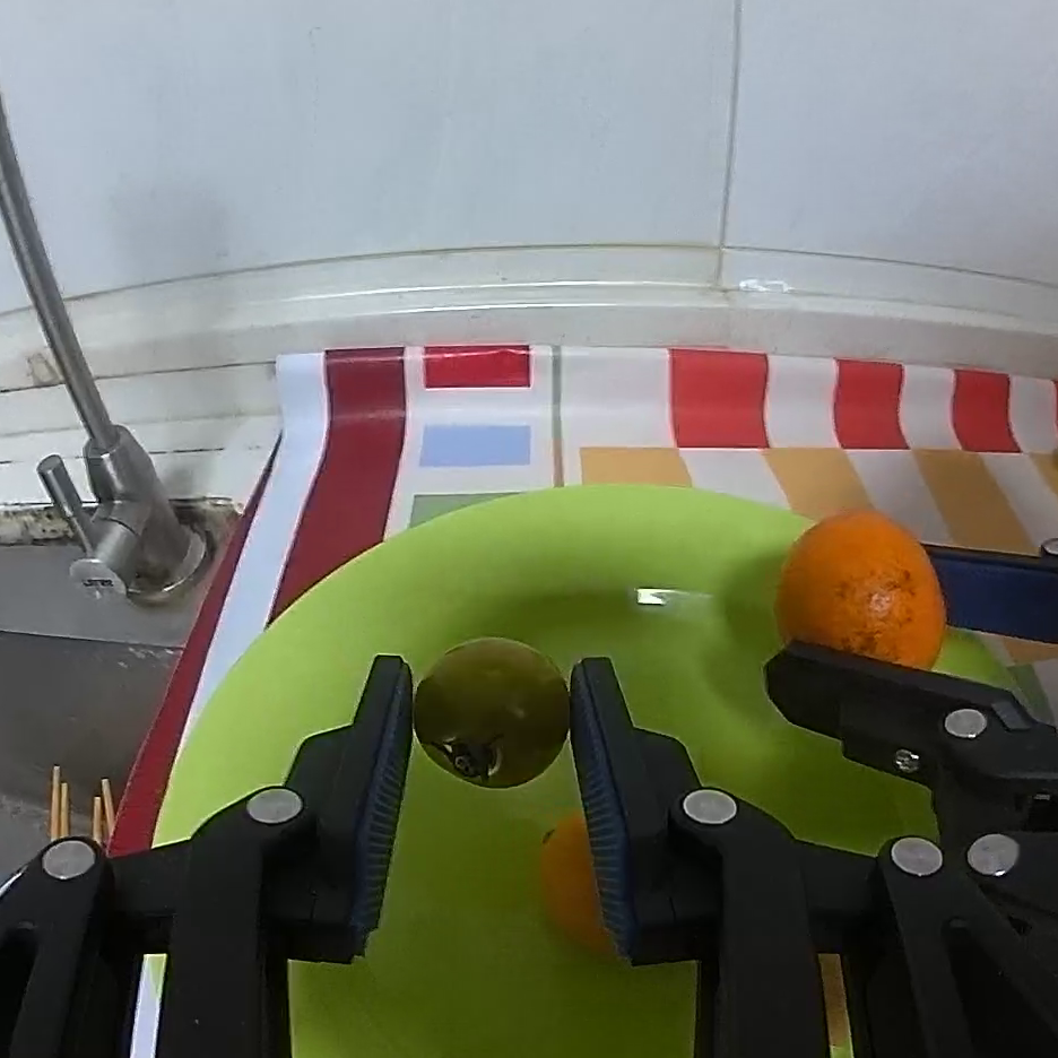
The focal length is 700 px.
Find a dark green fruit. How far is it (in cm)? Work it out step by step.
Location: (488, 710)
Opposite edges: (431, 669), (557, 754)
Size in the image = √((557 − 431)² + (754 − 669)²) = 152 px
Real size ≈ 2.7 cm
Depth = focal length × real size ÷ size in the image = 700 × 2.7 ÷ 152 = 12.4 cm
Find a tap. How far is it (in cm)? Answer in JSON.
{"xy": [156, 556], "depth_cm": 23.4}
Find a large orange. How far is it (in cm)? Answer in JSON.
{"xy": [859, 588], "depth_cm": 11.7}
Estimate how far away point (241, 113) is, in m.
0.220
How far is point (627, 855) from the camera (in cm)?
7.3
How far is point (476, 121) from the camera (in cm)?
22.5
